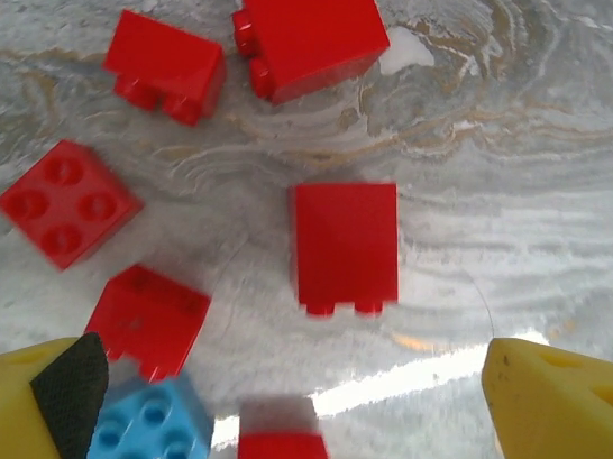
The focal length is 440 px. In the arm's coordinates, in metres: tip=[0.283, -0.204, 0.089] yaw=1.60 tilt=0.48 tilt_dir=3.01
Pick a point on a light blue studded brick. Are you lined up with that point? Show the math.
Light blue studded brick: at (149, 427)
Spot straight below the gripper: (273, 295)
Offset right in the picture ~ -0.042 m
Offset up in the picture ~ -0.039 m
Picture right, in the arm's axes = (cos(yaw), sin(yaw)) = (cos(1.60), sin(1.60)) = (-0.029, 1.000)
Picture up, in the arm's axes = (-sin(yaw), cos(yaw)) = (-1.000, -0.029)
Move = offset right * picture right + offset up * picture up = -0.042 * (-0.029, 1.000) + (-0.039) * (-1.000, -0.029) = (0.040, -0.041) m
New position = tip + move = (0.283, -0.204) + (0.040, -0.041) = (0.323, -0.245) m
Length of the move = sqrt(0.040**2 + (-0.041)**2) = 0.057 m
Lined up (within 0.02 m)? 0.057 >= 0.02, so no
